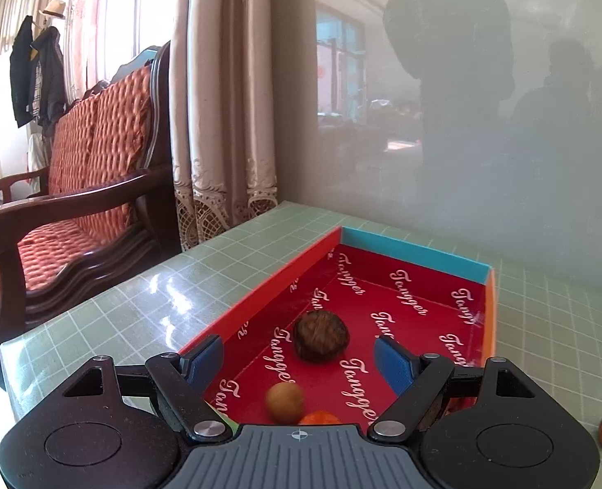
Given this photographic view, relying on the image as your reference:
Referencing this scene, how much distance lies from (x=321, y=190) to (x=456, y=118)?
0.291m

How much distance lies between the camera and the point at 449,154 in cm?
42.8

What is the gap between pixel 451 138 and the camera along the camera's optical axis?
1.370 ft

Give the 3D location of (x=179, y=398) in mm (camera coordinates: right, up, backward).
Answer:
(-32, -40, -68)

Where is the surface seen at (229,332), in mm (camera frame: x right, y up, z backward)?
(-49, -59, -199)

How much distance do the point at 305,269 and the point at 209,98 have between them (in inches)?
15.79

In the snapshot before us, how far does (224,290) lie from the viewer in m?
0.320

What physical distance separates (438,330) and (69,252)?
95.7cm

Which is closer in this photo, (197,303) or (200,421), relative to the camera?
(200,421)

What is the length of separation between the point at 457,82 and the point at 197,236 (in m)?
0.564

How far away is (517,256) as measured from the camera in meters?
0.399

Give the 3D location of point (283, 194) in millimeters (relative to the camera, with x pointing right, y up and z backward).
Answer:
(-37, 108, -654)

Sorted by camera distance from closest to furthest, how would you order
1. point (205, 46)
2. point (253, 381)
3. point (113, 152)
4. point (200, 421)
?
point (200, 421)
point (253, 381)
point (205, 46)
point (113, 152)

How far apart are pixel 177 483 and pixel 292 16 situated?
0.673m

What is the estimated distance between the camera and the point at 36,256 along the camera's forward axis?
670 mm

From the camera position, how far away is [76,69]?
117.9 cm

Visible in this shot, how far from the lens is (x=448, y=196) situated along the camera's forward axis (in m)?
0.451

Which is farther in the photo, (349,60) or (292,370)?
(349,60)

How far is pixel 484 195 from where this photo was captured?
0.413 meters

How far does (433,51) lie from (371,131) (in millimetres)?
183

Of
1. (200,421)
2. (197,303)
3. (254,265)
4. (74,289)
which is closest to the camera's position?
(200,421)

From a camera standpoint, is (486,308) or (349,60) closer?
(486,308)

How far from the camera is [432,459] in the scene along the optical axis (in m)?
0.046
